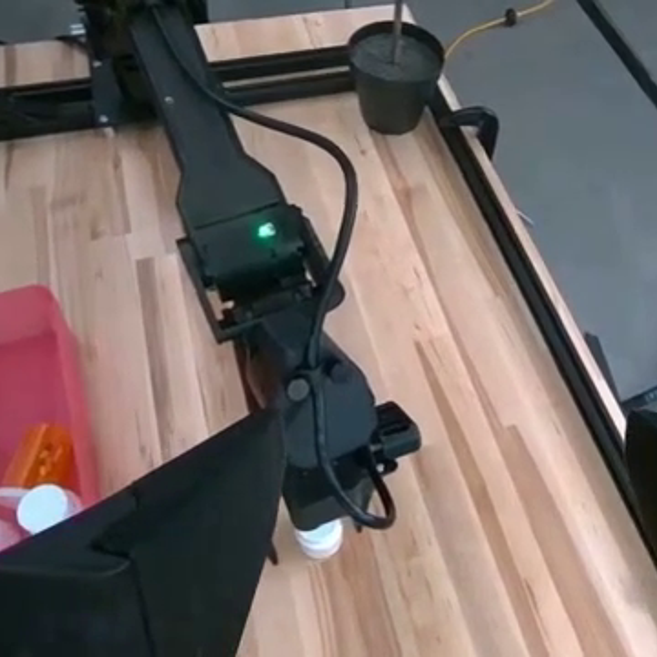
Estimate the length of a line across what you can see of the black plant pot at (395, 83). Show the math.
True size ≈ 10.8 cm
Edge pixels: (354, 81), (441, 72)
Apparent size = √((441 − 354)² + (81 − 72)²) = 87 px
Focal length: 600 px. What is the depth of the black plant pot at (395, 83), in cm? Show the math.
Depth = focal length × true size / apparent size = 600 × 10.8 / 87 = 74.5 cm
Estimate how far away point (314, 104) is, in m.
0.807
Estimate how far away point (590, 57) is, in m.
2.343
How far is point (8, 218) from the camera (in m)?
0.666
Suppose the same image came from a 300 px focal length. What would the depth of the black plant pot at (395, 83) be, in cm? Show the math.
Depth = focal length × true size / apparent size = 300 × 10.8 / 87 = 37.2 cm
